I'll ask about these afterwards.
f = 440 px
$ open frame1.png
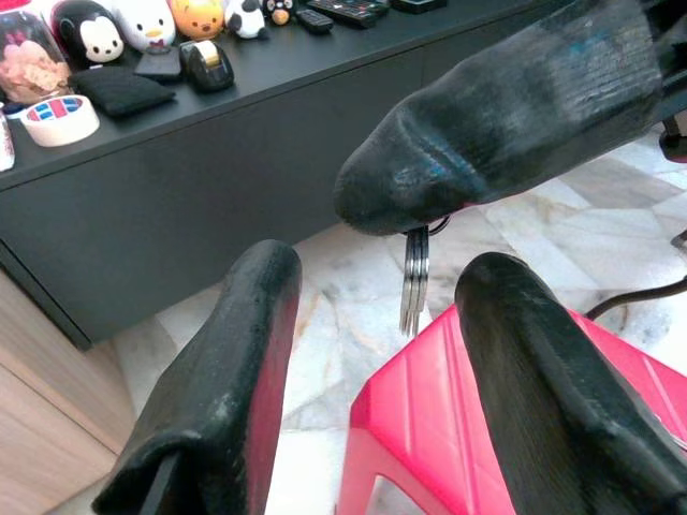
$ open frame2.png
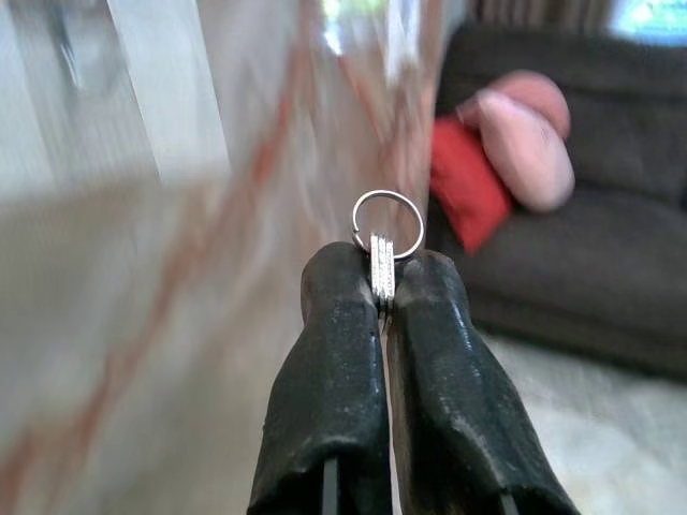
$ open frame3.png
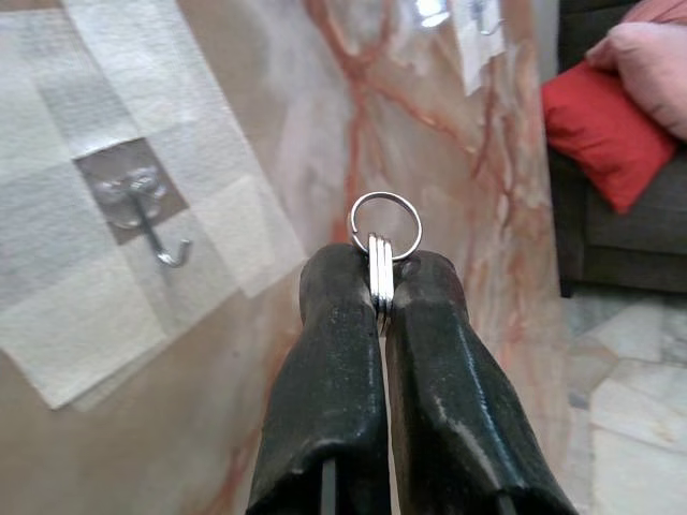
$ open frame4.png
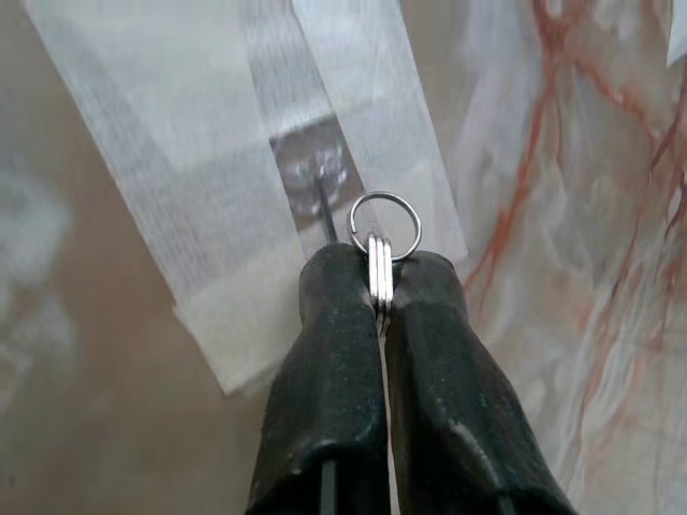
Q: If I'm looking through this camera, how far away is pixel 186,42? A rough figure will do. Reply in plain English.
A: The depth is 3 inches.
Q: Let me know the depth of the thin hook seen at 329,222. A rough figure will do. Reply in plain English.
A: Approximately 5 inches.
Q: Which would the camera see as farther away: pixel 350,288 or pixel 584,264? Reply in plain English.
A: Pixel 584,264.
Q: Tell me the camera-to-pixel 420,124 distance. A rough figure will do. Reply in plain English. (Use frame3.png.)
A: The camera is 10 inches from pixel 420,124.
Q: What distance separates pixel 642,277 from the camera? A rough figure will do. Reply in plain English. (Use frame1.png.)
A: Roughly 42 inches from the viewpoint.
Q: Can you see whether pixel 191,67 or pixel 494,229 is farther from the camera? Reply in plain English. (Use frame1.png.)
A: I'd go with pixel 494,229.
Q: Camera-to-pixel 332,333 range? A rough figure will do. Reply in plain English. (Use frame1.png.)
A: 40 inches from the camera.
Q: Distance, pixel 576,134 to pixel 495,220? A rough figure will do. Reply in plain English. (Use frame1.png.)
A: My estimate is 49 inches.
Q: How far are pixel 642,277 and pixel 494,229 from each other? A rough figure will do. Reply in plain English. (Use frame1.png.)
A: My estimate is 15 inches.
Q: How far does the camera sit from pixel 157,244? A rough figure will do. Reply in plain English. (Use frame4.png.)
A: Around 4 inches.
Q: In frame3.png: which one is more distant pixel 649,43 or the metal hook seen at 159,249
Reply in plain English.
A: That would be pixel 649,43.
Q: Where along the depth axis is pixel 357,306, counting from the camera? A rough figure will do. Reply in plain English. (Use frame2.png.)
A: 3 inches, roughly.
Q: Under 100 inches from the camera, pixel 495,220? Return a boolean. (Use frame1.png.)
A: true
